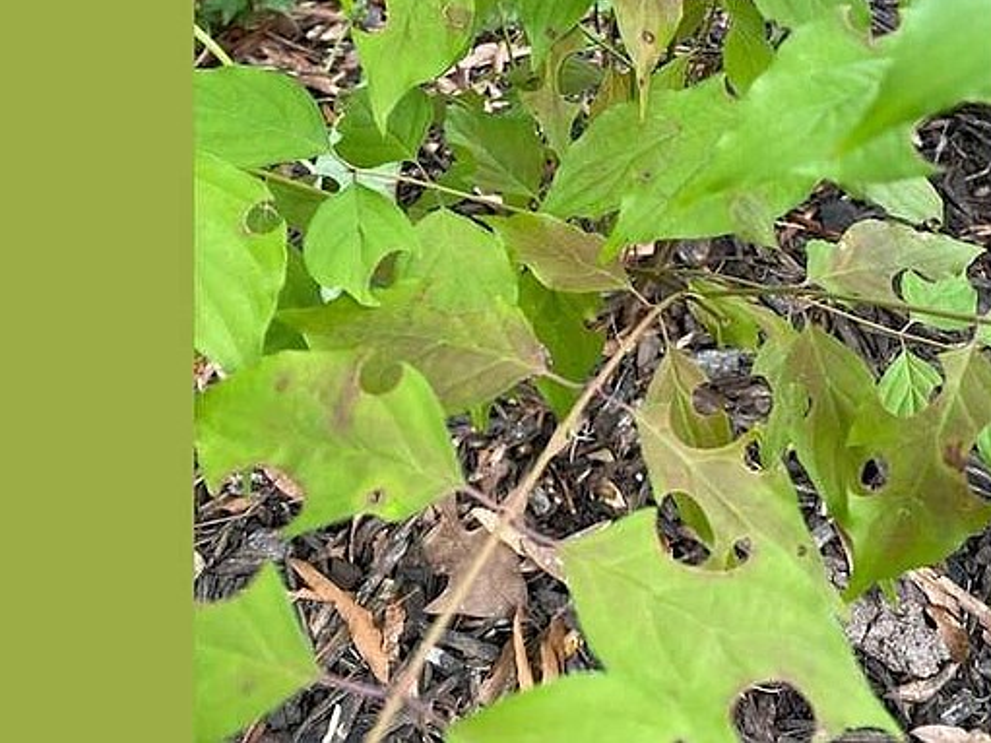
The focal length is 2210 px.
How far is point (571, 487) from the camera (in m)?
0.983
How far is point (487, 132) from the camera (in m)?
0.844
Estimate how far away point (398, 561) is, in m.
0.957
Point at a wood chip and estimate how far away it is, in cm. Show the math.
Position in the image: (350, 617)
Opposite edges: (295, 557), (388, 681)
Size in pixels = sqrt((388 - 295)**2 + (681 - 557)**2) = 155 px
Actual size ~ 6.6 cm
Distance from the camera = focal length * actual size / size in pixels = 2210 * 6.6 / 155 = 94.1 cm
